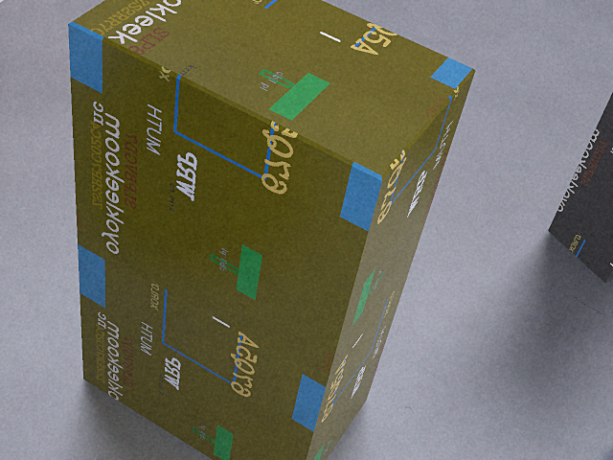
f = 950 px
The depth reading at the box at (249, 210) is 260 mm.
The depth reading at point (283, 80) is 249 mm.
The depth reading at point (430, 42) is 567 mm.
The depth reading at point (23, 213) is 427 mm.
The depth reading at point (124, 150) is 273 mm.
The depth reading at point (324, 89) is 249 mm.
